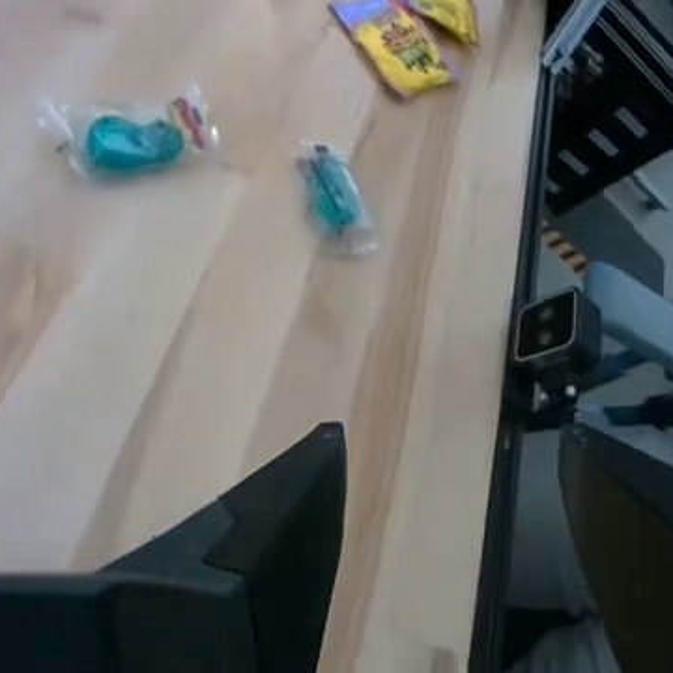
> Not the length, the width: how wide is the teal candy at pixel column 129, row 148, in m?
0.022 meters.
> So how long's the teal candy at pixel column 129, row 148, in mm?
40 millimeters.
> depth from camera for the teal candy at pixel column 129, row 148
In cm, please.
26.1 centimeters.
